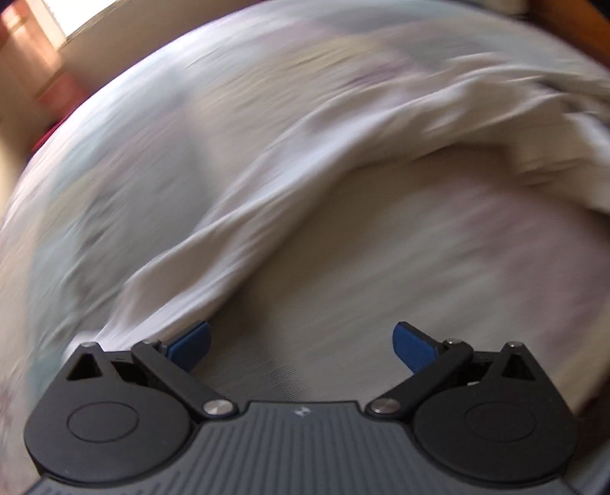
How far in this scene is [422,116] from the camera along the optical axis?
248 millimetres

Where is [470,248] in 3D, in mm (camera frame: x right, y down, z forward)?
(140, -6, 207)

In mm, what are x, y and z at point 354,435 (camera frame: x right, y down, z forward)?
(11, 39, 52)

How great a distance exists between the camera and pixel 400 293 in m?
0.206

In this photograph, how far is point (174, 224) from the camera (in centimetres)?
29.6

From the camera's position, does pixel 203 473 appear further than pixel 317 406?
No

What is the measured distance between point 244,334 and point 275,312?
0.104 ft

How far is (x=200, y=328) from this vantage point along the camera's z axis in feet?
0.417

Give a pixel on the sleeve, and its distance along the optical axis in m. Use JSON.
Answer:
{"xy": [267, 212], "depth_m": 0.238}

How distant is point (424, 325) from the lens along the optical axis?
0.191 metres

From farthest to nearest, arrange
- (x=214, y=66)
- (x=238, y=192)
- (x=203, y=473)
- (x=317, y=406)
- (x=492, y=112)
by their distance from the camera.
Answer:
(x=214, y=66) → (x=238, y=192) → (x=492, y=112) → (x=317, y=406) → (x=203, y=473)

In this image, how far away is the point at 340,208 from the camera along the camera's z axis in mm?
253

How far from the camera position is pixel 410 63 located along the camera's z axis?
364 mm

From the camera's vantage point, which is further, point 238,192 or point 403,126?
point 238,192

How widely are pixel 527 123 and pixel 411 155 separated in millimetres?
138

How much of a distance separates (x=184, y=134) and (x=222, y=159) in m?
0.125

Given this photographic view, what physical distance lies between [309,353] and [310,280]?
59 mm

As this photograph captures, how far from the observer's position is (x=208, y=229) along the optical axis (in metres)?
0.246
